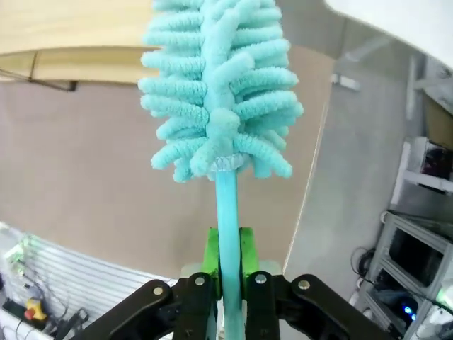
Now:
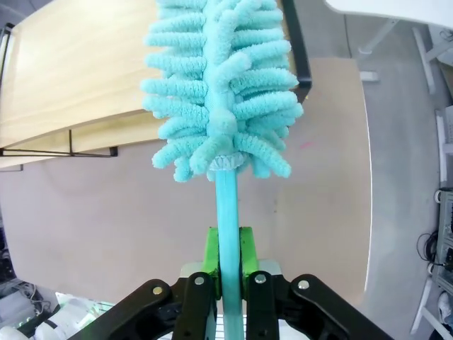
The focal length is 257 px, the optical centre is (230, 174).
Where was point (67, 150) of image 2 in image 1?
[27, 74]
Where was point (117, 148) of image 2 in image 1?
[76, 83]
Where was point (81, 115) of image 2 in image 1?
[37, 40]
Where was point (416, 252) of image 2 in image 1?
[349, 263]
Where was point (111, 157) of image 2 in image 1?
[68, 92]
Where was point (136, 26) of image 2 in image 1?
out of view
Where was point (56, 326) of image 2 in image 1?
out of view
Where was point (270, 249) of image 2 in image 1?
[195, 216]
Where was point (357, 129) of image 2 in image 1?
[310, 124]
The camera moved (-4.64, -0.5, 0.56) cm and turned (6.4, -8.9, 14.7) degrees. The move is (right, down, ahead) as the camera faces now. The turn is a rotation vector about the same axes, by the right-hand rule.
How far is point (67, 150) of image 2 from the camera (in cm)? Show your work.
In image 1: (27, 74)
Lens distortion: too large to triangulate
Estimated depth ≈ 41.6 cm
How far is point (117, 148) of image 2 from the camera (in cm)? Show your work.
In image 1: (76, 83)
Lens distortion: too large to triangulate
Estimated depth ≈ 59.0 cm
